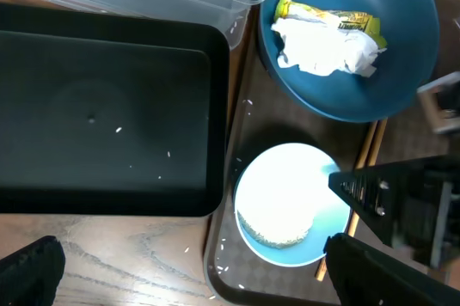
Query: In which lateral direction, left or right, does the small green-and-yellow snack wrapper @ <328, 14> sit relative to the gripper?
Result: right
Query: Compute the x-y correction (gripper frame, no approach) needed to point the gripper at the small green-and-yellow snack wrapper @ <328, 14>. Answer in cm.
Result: right by 15.1 centimeters / up by 7.4 centimeters
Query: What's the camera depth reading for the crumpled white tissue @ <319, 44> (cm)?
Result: ~29.3 centimeters
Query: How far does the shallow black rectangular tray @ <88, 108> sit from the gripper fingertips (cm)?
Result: ~23.9 centimeters
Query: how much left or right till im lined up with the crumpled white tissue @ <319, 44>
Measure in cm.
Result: right by 13.4 centimeters
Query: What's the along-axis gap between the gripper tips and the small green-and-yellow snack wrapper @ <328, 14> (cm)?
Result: ~27.4 centimeters
